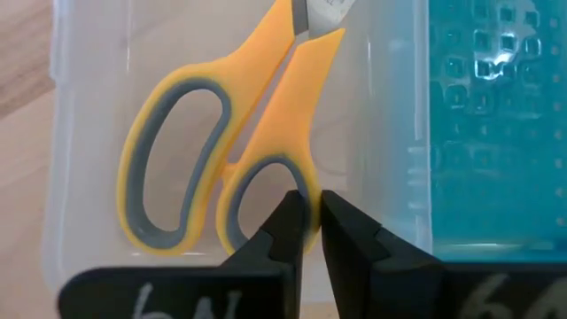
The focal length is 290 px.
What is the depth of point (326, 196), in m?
0.10
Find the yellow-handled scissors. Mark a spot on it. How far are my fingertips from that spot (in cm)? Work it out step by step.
Where the fingertips would meet: at (309, 209), depth ≈ 10.9 cm
Yellow-handled scissors: at (236, 76), depth ≈ 9.1 cm
Forward = object depth − fingertip depth = 9.1 − 10.9 = -1.8 cm
Right of the fingertips ≈ -2.5 cm
Down from the fingertips ≈ -4.5 cm
Straight-line distance = √(forward² + right² + down²) = √((-1.8)² + (-2.5)² + (-4.5)²) = 5.5 cm
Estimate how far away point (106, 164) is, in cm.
12.2
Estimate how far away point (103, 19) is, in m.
0.13
